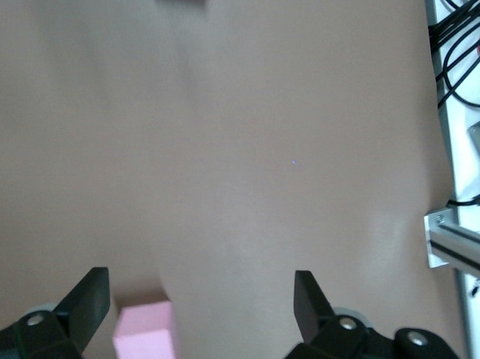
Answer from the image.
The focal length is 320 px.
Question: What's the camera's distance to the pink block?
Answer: about 0.356 m

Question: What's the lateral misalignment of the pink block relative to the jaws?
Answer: 0.078 m to the left

